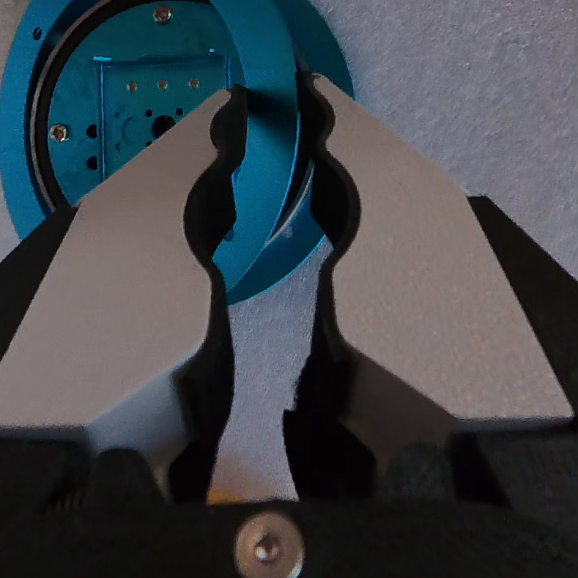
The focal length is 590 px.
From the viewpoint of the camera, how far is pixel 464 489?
0.070 m

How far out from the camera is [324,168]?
0.342 ft

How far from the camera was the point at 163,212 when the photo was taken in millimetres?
93

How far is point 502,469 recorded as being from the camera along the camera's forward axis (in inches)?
2.63

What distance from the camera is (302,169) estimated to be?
0.165 m

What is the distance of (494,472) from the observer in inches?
2.62

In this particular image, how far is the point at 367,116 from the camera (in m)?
0.113

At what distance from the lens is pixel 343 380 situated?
7.6cm
